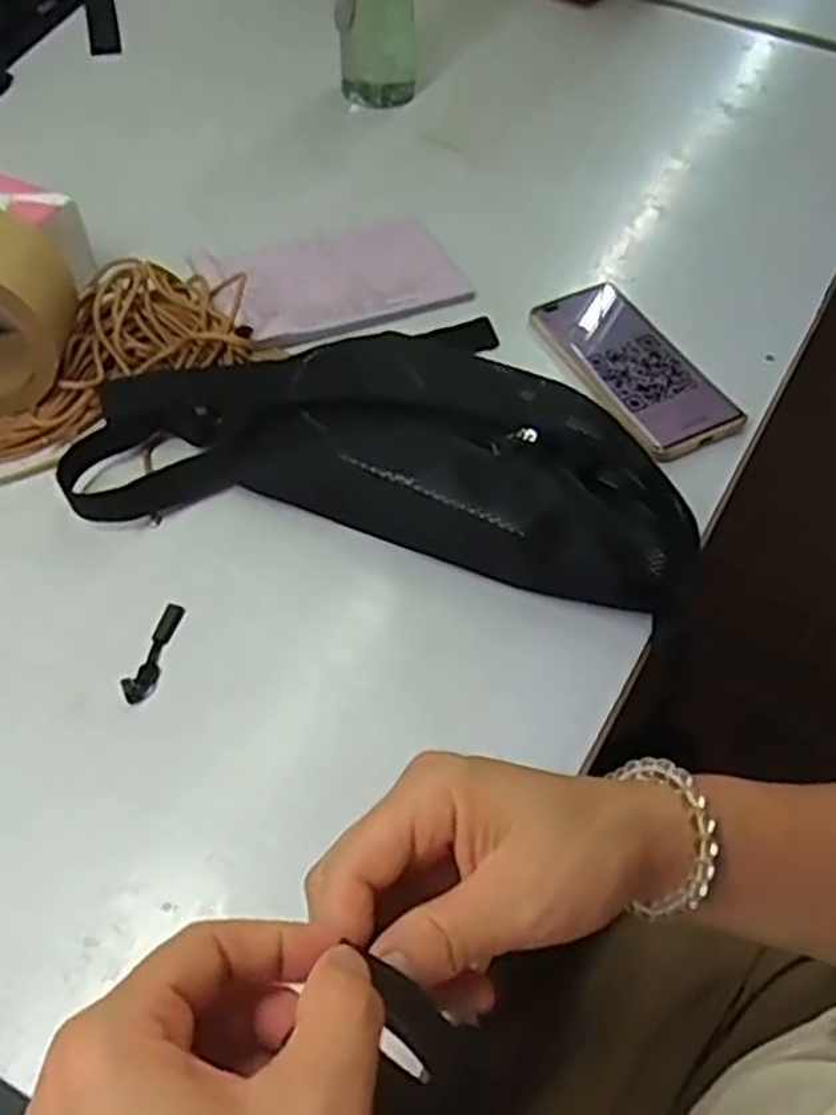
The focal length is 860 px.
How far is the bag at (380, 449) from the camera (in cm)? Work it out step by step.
Edge pixels: (70, 445), (698, 554)
Physical size ≈ 40.2 cm
Size in the image = √((698 − 70)² + (554 − 445)²) = 637 px
Depth = focal length × physical size ÷ size in the image = 860 × 40.2 ÷ 637 = 54.3 cm
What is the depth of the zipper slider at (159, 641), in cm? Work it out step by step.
Edge pixels: (184, 608), (127, 703)
Physical size ≈ 6.0 cm
Size in the image = √((184 − 127)² + (703 − 608)²) = 111 px
Depth = focal length × physical size ÷ size in the image = 860 × 6.0 ÷ 111 = 46.5 cm
